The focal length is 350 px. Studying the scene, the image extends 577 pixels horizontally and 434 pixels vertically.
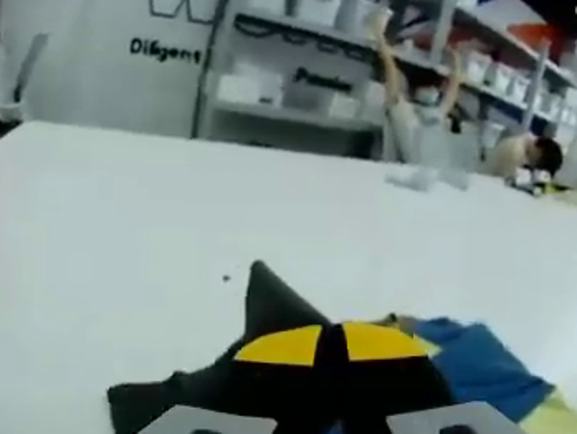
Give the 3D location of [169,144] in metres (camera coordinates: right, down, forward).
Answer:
(-0.299, -0.170, 0.827)

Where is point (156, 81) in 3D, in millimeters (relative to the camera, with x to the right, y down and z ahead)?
(-957, -909, 2226)

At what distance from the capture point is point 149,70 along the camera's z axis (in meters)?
2.17

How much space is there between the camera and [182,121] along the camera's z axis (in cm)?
242.1

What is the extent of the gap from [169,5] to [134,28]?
0.954 ft

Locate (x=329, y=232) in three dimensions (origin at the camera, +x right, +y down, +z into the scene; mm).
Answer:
(68, 27, 586)

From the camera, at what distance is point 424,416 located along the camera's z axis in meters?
0.06

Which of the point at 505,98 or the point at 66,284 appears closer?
the point at 66,284

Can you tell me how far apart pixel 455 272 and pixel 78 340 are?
52.7 cm

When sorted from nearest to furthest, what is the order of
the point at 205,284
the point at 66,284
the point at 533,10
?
1. the point at 66,284
2. the point at 205,284
3. the point at 533,10

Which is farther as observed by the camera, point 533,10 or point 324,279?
point 533,10

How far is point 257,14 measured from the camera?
170.5 cm

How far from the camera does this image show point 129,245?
0.42 m

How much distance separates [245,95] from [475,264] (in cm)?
170.9

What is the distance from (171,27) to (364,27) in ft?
4.36

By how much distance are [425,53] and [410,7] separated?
0.78 metres

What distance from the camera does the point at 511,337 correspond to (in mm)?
376

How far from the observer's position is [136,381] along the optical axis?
0.811 feet

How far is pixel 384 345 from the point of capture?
0.296ft

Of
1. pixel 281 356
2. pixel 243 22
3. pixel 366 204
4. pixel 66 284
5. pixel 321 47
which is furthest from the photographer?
pixel 321 47

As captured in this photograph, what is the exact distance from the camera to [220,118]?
7.770 ft

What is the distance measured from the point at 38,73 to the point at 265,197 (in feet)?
7.08
